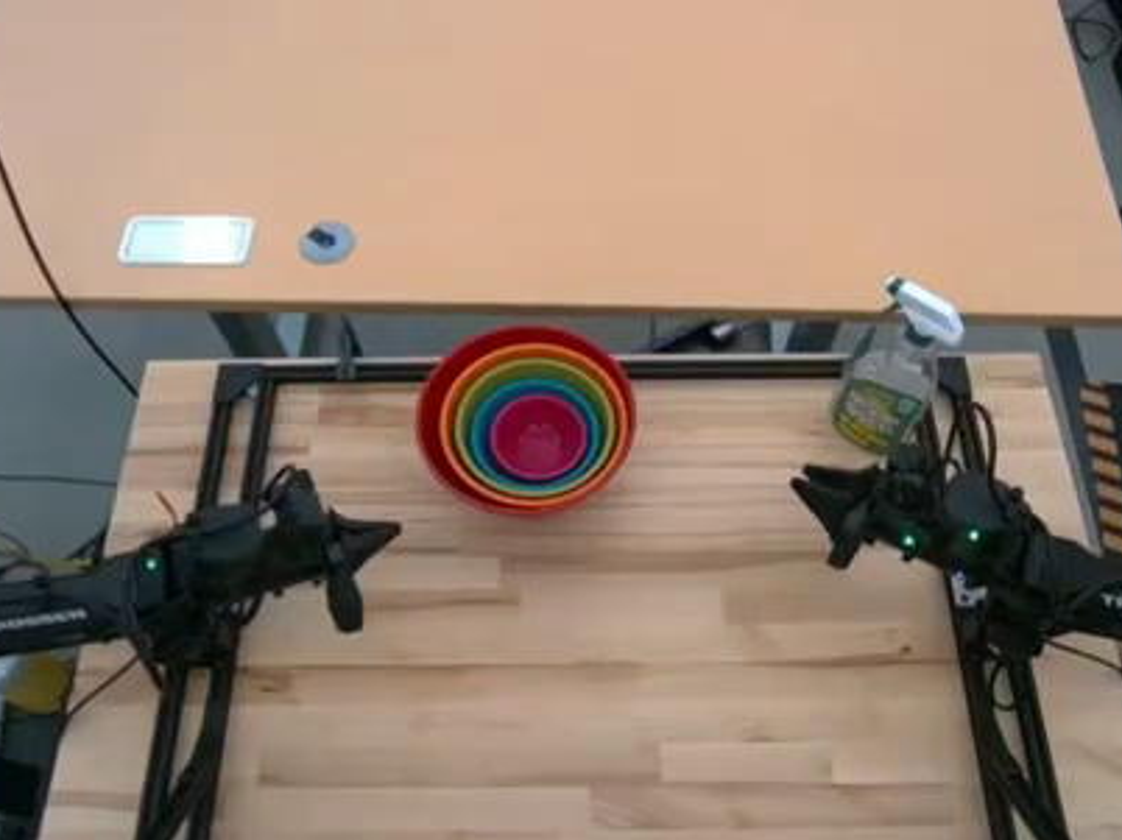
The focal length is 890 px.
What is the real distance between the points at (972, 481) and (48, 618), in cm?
87.5
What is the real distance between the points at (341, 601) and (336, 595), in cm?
1.0
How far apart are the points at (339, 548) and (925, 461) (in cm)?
60.9
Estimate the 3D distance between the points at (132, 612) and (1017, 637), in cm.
88.3
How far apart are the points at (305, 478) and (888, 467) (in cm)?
61.0
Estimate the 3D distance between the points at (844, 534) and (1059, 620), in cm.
24.0
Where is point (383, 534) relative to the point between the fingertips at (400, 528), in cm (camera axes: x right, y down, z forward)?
-1.4, 0.5, -2.0
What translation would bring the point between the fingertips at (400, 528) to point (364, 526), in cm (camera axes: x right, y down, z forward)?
-3.5, -0.4, -2.2
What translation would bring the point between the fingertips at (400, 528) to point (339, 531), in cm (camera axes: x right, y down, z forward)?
-5.8, 0.2, -3.5
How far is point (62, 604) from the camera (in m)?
0.830
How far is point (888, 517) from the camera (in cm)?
91.2
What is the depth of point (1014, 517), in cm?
81.1
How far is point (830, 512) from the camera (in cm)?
94.3
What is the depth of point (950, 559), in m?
0.890
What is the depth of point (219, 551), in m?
0.809
